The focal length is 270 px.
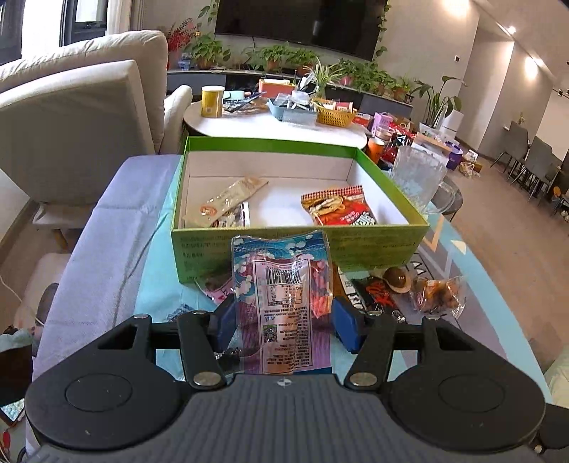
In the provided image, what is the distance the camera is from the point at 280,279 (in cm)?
14.3

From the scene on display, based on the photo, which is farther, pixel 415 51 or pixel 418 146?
pixel 415 51

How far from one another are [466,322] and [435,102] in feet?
10.133

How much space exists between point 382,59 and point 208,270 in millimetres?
2938

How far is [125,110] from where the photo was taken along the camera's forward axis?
43.8 centimetres

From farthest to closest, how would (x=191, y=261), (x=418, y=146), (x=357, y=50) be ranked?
(x=357, y=50), (x=418, y=146), (x=191, y=261)

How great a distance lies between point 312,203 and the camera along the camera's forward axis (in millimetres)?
335

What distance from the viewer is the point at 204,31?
5.764 feet

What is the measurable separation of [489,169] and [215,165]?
4168 millimetres

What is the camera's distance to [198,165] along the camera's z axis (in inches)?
14.72

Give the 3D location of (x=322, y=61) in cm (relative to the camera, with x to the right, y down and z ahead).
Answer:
(37.6, -174.6, 218.6)

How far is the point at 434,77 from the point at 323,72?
228.2 centimetres

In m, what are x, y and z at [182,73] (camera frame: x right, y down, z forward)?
(-0.871, -1.419, 1.842)

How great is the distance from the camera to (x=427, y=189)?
0.361 m

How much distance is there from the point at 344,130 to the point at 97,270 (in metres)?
1.032

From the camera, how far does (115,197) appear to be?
32.2 cm

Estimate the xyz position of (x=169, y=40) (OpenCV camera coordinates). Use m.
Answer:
(-1.006, -1.741, 1.686)

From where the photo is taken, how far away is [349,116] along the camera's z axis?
1.005m

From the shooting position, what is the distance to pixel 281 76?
205.5 cm

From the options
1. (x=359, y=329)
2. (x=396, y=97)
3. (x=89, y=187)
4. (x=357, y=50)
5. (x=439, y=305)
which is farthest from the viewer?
(x=396, y=97)

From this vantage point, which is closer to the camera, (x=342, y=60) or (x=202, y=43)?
(x=202, y=43)

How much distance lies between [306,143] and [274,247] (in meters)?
0.290

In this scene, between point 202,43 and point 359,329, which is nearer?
point 359,329
